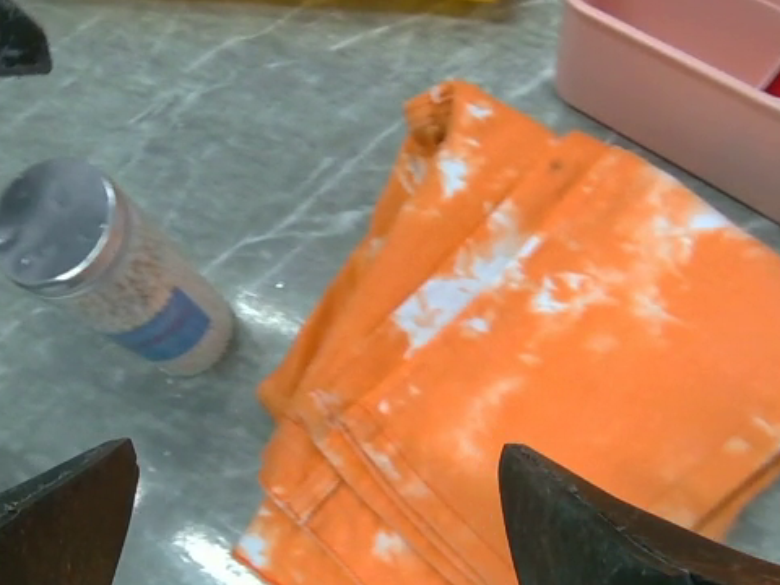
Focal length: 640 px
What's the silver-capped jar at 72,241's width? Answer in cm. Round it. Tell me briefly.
About 5 centimetres.
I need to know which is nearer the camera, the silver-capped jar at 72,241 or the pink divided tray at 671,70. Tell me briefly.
The nearer one is the silver-capped jar.
